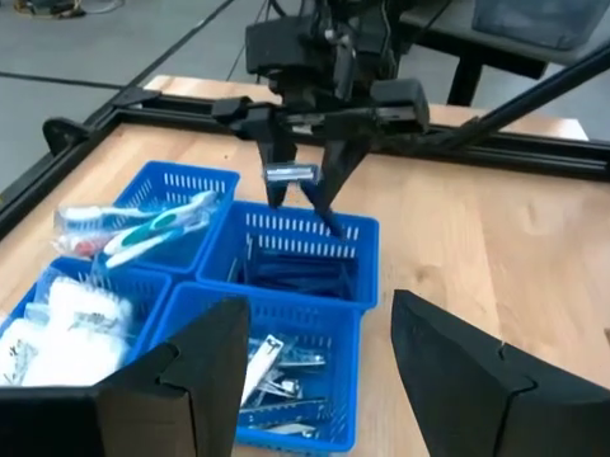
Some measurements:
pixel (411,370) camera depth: 93 mm.
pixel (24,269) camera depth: 410 mm.
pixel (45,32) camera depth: 3317 mm.
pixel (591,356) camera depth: 370 mm.
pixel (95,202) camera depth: 492 mm.
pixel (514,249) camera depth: 464 mm.
